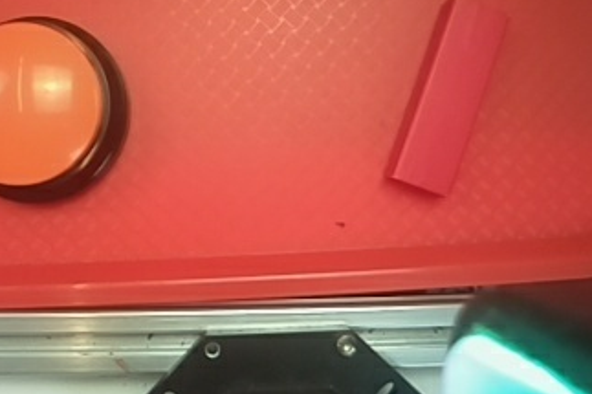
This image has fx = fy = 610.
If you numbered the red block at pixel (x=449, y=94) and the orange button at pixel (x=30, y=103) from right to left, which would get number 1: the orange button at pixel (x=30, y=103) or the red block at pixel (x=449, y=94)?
The red block

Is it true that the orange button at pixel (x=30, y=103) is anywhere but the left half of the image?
No

